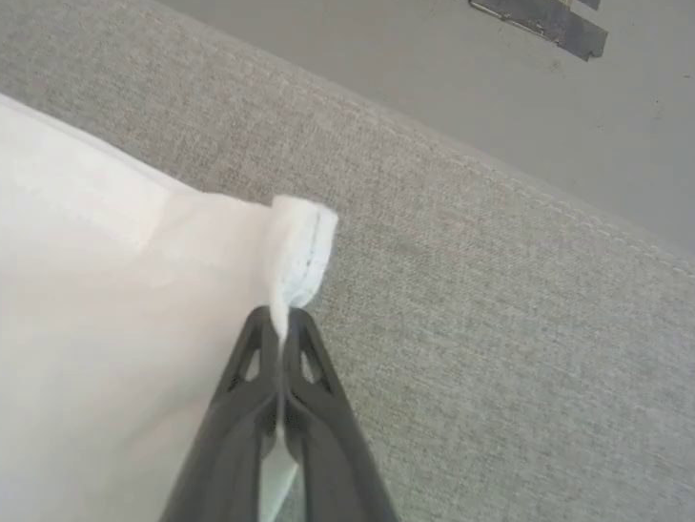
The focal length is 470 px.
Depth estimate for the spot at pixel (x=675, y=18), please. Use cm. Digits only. 65.5
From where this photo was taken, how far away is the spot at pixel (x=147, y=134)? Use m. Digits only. 0.120
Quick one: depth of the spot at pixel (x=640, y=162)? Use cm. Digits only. 60.4
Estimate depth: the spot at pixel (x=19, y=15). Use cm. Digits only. 12.0
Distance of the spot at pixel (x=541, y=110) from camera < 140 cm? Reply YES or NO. YES.
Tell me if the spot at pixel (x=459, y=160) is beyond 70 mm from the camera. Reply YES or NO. YES.
